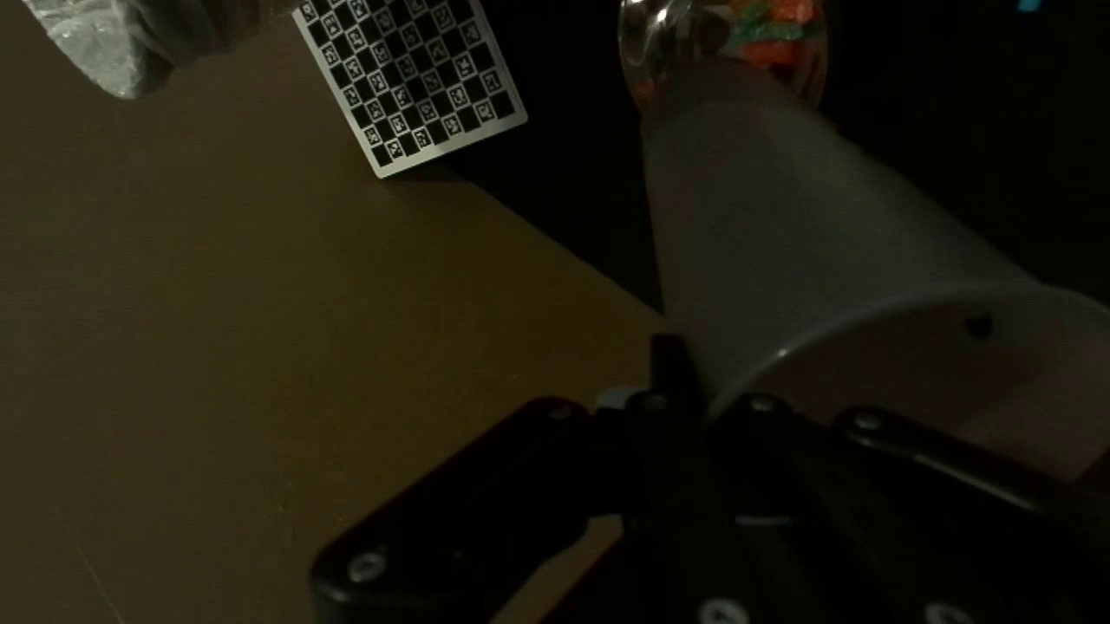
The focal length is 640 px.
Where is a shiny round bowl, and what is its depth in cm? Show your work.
Position in the image: (768, 33)
Edges: (621, 55), (827, 55)
Size in the image = 827 - 621 = 206 px
Actual size: about 11.0 cm
Depth = focal length * actual size / size in the image = 640 * 11.0 / 206 = 34.2 cm
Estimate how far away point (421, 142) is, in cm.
60.8
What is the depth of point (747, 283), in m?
0.142
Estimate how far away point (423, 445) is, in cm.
45.8
